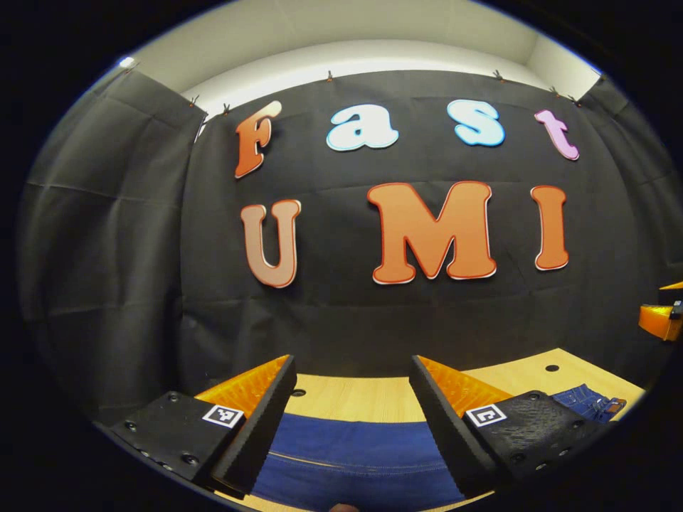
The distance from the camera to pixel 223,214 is 79.5 centimeters.
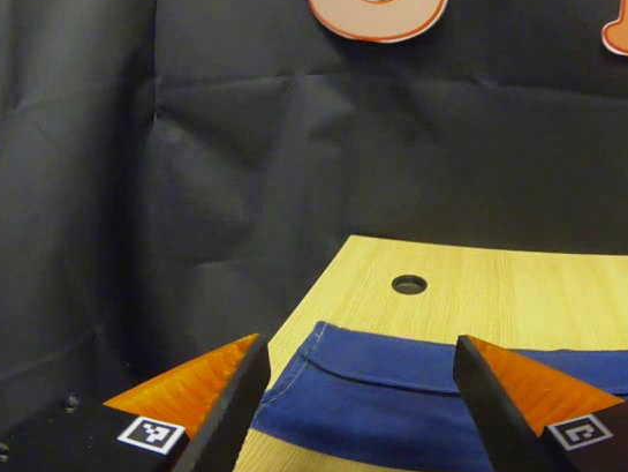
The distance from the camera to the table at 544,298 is 50.1 centimeters.
